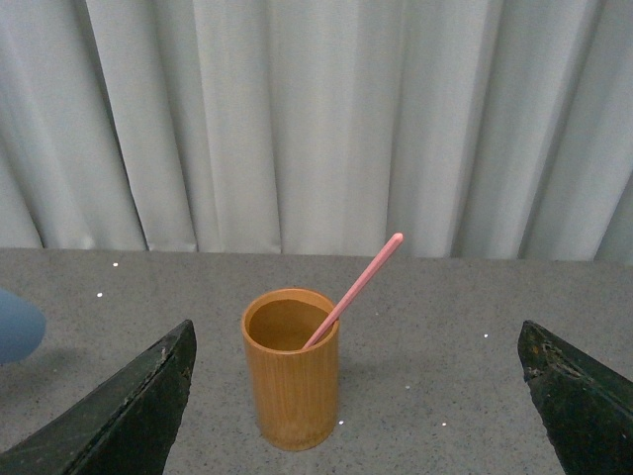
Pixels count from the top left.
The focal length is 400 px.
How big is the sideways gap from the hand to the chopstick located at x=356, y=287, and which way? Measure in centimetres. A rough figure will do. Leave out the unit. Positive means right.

+2

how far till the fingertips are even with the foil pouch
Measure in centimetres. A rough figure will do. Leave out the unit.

Not in this picture.

